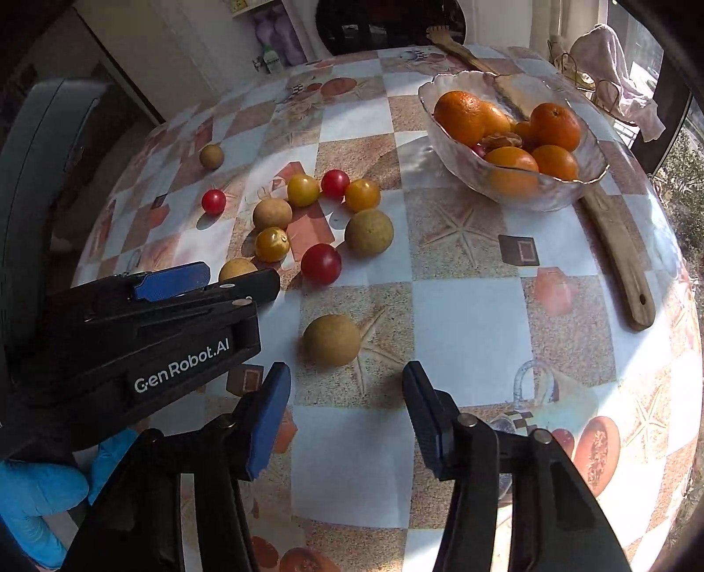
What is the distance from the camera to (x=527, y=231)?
134 mm

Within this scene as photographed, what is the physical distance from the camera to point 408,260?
0.478 feet

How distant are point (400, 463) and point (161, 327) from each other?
0.116 metres

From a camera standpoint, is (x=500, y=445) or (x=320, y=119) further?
(x=320, y=119)

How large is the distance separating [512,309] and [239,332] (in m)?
0.129

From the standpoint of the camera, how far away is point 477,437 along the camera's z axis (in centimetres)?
6.4

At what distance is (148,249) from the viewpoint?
218mm

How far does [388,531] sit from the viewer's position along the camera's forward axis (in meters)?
0.099

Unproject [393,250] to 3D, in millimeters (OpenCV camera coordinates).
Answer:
(27, -28, 150)

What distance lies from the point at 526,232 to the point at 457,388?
0.334 ft

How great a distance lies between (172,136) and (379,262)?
427 mm

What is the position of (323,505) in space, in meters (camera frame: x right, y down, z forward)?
(-0.011, 0.107, 0.111)

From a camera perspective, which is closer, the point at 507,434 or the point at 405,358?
the point at 507,434

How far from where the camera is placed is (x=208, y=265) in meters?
0.183

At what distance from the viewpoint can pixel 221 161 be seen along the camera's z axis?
22.4 cm

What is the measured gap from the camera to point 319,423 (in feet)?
0.419

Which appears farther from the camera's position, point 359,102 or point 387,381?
point 359,102
